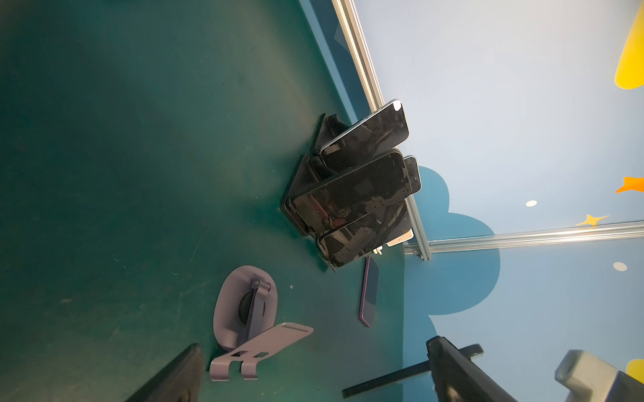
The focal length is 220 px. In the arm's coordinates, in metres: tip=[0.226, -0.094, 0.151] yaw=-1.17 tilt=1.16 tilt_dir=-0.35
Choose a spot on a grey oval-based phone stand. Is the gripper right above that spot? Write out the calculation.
Grey oval-based phone stand: at (238, 300)
Going straight down, the gripper lands at: (154, 323)
Error right in the image ≈ 0.073 m
Error up in the image ≈ 0.011 m
Image right, in the arm's axes = (cos(yaw), sin(yaw)) = (cos(-1.17), sin(-1.17)) = (0.390, -0.921)
Image up, in the arm's axes = (-sin(yaw), cos(yaw)) = (0.921, 0.390)
Move = error right · image right + error up · image up = 0.073 · (0.390, -0.921) + 0.011 · (0.921, 0.390) = (0.039, -0.063) m
New position = tip + move = (0.226, -0.094) + (0.039, -0.063) = (0.265, -0.157) m
Distance to move = √(0.039² + (-0.063)²) = 0.074 m
Lined up (within 0.02 m)? 0.074 ≥ 0.02, so no
